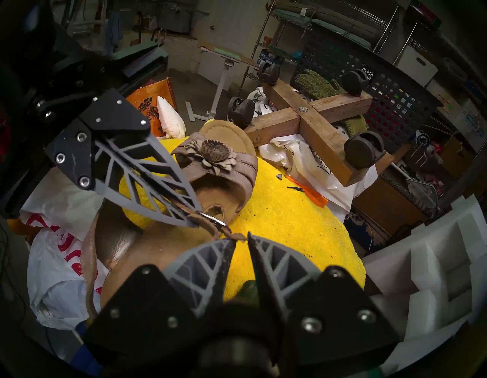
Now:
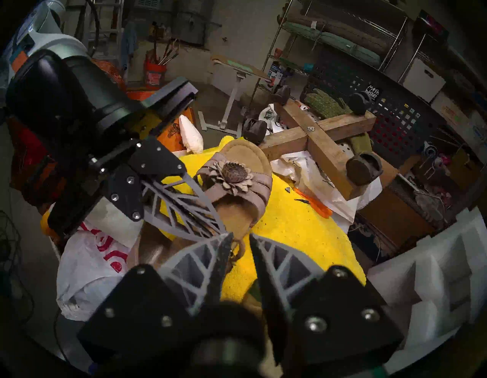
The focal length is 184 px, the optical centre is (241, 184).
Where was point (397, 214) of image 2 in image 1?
[389, 203]
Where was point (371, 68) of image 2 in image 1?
[365, 50]
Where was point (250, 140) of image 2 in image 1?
[235, 122]
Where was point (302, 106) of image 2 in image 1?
[293, 89]
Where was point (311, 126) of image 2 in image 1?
[303, 106]
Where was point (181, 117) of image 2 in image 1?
[159, 98]
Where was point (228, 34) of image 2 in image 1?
[216, 22]
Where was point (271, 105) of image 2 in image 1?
[259, 88]
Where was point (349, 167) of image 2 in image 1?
[348, 148]
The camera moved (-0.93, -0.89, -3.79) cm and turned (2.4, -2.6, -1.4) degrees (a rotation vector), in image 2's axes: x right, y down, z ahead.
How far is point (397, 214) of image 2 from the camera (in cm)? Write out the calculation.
Match in image 1: (389, 203)
Lens distortion: too large to triangulate
Depth ≈ 140.4 cm
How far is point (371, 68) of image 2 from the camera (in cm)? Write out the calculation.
Match in image 1: (365, 50)
Lens distortion: too large to triangulate
Depth ≈ 51.5 cm
